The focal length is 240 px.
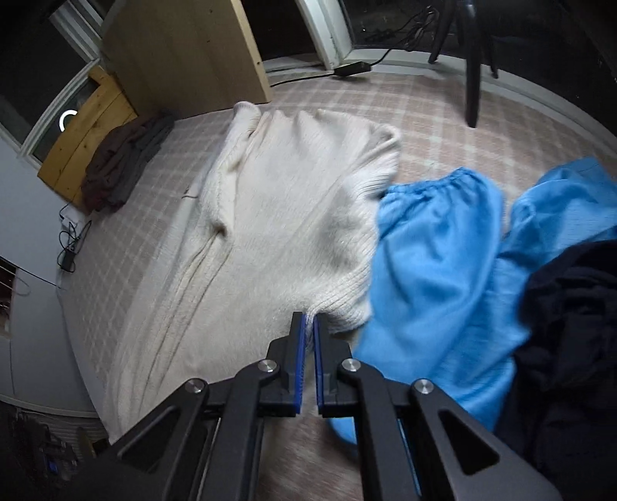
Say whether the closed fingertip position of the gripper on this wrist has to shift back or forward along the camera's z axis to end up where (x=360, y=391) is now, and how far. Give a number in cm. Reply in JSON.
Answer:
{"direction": "back", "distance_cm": 6.2}

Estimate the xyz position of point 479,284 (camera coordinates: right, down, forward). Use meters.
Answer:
(0.118, 0.018, 0.135)

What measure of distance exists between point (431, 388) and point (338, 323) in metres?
0.081

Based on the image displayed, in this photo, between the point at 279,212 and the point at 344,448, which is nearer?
the point at 344,448

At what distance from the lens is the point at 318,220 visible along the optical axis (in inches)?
7.62

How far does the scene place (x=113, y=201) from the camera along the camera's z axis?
1.247ft

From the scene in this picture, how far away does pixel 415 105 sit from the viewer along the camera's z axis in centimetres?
23.6

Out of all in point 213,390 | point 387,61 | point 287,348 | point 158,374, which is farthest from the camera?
point 387,61

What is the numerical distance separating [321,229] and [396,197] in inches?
2.58

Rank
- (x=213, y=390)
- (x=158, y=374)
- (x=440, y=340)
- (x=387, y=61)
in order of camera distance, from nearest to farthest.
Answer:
(x=213, y=390)
(x=440, y=340)
(x=158, y=374)
(x=387, y=61)

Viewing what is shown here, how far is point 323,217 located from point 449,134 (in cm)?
17.5

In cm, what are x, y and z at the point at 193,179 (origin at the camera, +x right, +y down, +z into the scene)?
(-16.8, -11.4, 30.2)

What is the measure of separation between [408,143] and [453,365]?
21.2 centimetres

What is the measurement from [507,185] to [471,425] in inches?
8.51

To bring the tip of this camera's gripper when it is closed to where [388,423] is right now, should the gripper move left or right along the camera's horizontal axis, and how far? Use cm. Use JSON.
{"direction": "right", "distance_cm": 2.0}

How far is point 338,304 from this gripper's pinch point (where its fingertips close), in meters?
0.020

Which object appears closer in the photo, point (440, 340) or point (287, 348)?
point (287, 348)

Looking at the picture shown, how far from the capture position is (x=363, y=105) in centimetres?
26.3

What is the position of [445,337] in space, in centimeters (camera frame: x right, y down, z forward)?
(8.8, 5.1, 13.1)

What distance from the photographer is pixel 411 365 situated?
13.2cm

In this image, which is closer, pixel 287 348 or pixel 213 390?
pixel 213 390

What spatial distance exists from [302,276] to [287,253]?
0.026 metres

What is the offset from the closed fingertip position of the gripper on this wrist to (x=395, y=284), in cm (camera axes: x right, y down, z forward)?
(5.7, -1.9, 2.7)

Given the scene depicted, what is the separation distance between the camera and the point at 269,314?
18.4cm

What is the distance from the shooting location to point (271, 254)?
199 mm

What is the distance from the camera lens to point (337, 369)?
0.081 metres

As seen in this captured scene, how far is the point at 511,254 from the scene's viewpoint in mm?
133
